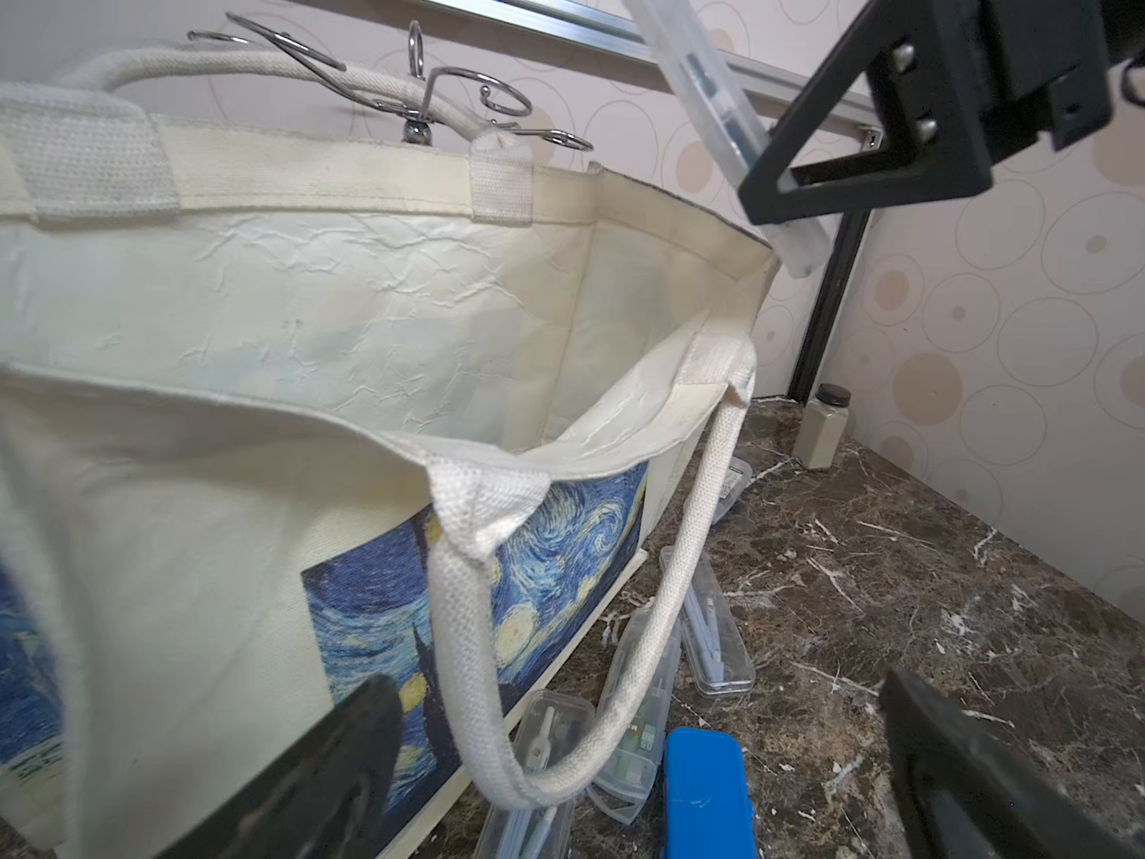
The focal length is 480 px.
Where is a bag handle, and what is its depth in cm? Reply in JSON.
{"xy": [118, 66], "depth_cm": 20.4}
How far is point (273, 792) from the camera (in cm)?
6.6
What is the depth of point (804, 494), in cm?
60.9
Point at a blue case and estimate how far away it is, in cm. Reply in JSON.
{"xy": [710, 815], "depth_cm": 27.6}
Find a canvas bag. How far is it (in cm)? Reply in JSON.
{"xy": [285, 338], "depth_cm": 23.2}
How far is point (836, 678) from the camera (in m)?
0.39
